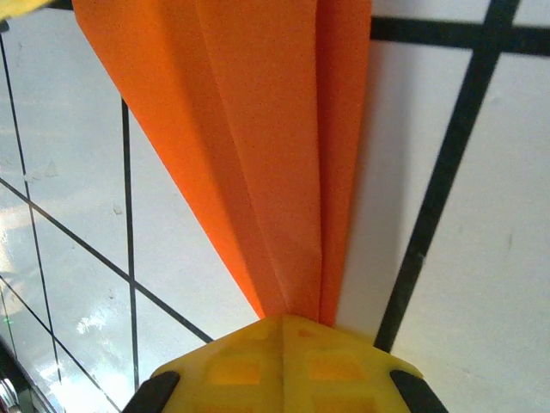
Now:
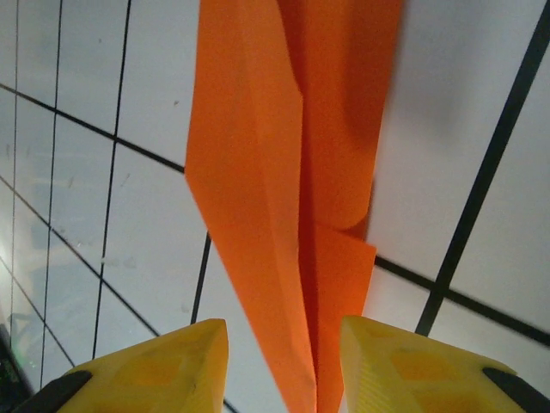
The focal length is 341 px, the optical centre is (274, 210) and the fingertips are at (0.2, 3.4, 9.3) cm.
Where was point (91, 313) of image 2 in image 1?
[30, 245]
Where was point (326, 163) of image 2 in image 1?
out of view
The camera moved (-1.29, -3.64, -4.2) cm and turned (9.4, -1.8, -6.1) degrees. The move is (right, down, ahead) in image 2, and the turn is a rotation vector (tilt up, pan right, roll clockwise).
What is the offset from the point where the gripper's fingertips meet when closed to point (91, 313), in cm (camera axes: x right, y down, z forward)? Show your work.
In image 1: (30, 245)
Lens distortion: small
With the camera's turn undone = (30, 245) rotated by (-9.4, 1.8, 6.1) degrees = (35, 275)
Shift in x = 35 - 91 = -56 px
Pixels from centre = 35 - 274 = -239 px
Depth = (focal length * move right - pixels from centre * move ahead) / shift = (341 * (-1.29) - (-239) * (-4.2)) / (-56) = (-439.89 - 1003.8) / (-56) = -1443.69 / (-56) = 25.8 cm
Right of the camera ≈ -14.1 cm
Down from the camera ≈ 7.9 cm
From the fingertips = (right, down, depth) - fingertips = (-14.1, 7.9, 25.8) - (0.2, 3.4, 9.3) = (-14.3, 4.5, 16.5) cm
Between the fingers? no
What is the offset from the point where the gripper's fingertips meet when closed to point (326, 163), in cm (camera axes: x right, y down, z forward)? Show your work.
In image 1: out of view, so can't triangulate
Depth ≈ 11.9 cm
Right of the camera = (x - centre x) * depth / focal length = (326 - 274) * 11.9 / 341 = 1.8 cm
Down from the camera = (y - centre y) * depth / focal length = (163 - 210) * 11.9 / 341 = -1.6 cm
From the fingertips = (right, down, depth) - fingertips = (1.8, -1.6, 11.9) - (0.2, 3.4, 9.3) = (1.6, -5.0, 2.6) cm
Between the fingers? no
